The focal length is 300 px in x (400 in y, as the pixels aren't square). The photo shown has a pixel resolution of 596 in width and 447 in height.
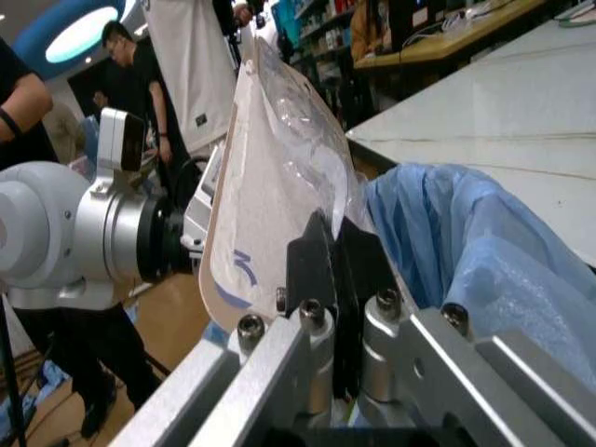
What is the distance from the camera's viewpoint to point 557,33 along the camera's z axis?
2.284 feet

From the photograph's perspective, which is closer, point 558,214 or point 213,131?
point 558,214

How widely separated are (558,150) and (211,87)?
117.2 cm

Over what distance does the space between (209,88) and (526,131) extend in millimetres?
1126

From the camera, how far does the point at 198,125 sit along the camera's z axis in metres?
1.29

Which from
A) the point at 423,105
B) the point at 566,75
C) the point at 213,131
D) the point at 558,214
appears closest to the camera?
the point at 558,214

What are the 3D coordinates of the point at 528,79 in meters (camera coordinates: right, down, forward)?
(0.454, -0.211, 0.569)

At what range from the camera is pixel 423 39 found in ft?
5.36

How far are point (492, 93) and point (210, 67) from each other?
1.02 meters

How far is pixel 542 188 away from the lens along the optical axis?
13.00 inches

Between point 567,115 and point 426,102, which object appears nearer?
point 567,115

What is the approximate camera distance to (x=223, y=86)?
1.26 m

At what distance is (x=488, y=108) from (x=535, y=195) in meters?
0.28

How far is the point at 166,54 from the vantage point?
1199 mm

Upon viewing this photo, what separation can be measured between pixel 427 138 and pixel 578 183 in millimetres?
273

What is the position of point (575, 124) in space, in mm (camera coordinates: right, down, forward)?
(377, -101, 392)

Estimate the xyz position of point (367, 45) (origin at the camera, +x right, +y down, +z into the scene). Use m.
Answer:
(0.515, -0.945, 2.080)

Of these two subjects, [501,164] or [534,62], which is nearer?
[501,164]

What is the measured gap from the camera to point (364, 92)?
83.01 inches

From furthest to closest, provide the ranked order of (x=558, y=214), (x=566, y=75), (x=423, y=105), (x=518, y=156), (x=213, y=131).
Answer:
(x=213, y=131) > (x=423, y=105) > (x=566, y=75) > (x=518, y=156) > (x=558, y=214)

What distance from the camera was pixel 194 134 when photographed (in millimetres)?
1304

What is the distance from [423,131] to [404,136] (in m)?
0.04

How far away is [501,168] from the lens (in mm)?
391
